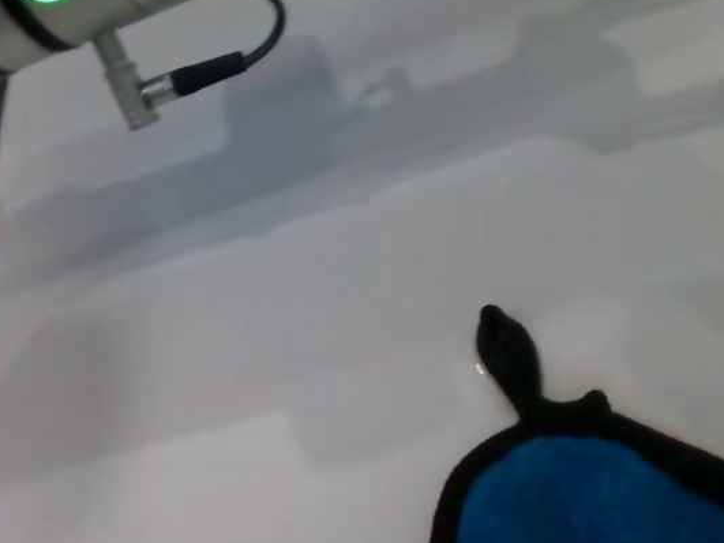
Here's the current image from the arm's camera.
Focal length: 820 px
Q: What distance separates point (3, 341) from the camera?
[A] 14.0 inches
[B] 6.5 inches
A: A
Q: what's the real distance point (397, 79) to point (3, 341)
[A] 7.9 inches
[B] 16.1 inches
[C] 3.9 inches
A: A
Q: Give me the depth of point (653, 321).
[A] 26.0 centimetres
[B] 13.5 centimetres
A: A
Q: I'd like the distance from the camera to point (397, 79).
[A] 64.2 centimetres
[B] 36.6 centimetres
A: B
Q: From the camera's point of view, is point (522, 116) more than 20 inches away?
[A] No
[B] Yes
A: A
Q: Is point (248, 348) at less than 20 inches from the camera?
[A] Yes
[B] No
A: A
